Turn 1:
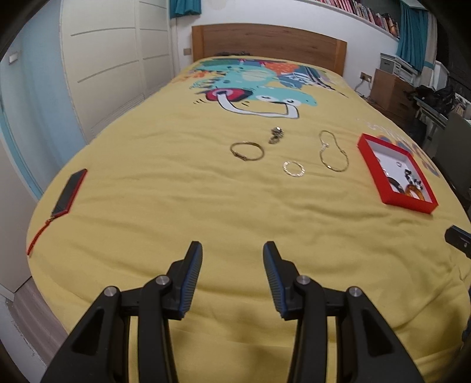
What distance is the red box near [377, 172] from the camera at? 0.288 m.
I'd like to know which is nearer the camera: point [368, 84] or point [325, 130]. Point [325, 130].
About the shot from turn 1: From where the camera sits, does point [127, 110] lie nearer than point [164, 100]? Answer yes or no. No.
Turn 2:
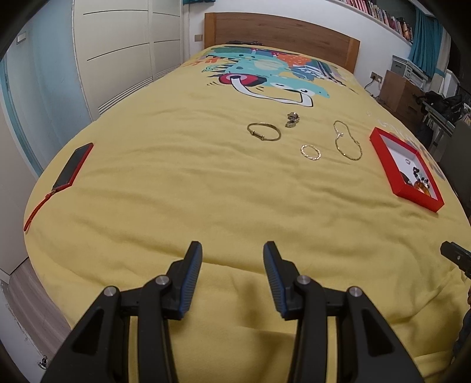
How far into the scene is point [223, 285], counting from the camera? 0.169 m.
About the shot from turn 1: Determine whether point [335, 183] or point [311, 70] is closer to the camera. Point [335, 183].
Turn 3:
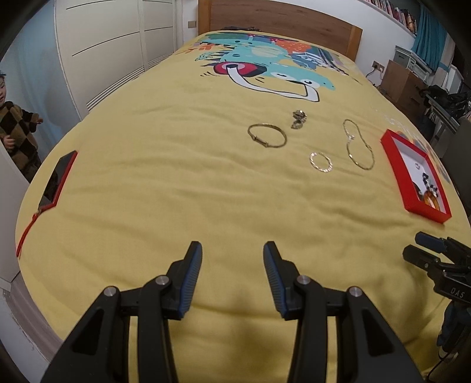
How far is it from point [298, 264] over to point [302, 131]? 0.242 m.
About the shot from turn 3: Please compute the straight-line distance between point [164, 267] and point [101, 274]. 0.088 m.
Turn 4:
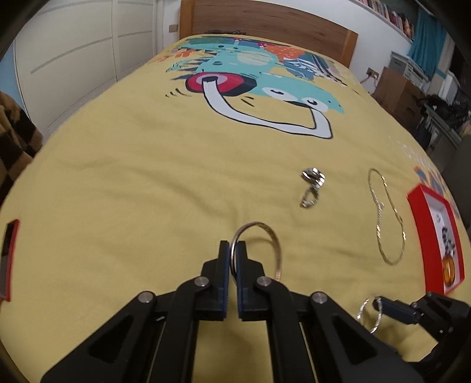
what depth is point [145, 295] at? 0.067 m.
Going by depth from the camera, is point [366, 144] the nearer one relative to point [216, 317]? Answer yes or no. No.
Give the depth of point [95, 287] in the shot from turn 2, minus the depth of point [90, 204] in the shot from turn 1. -0.135 m.
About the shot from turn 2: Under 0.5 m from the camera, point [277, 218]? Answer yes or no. Yes.
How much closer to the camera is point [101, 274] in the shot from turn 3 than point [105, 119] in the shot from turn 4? 0.132 m.
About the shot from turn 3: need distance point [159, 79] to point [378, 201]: 0.681 m.
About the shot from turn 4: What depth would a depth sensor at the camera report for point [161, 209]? 0.178 m.
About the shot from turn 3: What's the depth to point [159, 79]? 0.479 m.
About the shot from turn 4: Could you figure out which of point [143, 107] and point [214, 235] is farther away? Point [143, 107].
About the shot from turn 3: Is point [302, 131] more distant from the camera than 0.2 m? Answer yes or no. Yes.
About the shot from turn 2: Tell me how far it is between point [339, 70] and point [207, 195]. 1.616 m.
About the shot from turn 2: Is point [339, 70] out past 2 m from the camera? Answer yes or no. No.
